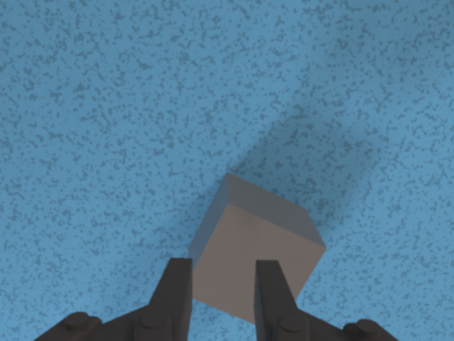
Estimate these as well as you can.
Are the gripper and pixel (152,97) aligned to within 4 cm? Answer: no
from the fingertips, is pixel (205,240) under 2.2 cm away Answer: no
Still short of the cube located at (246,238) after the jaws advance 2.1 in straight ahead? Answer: no
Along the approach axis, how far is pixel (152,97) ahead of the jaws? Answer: It's 2.5 in.
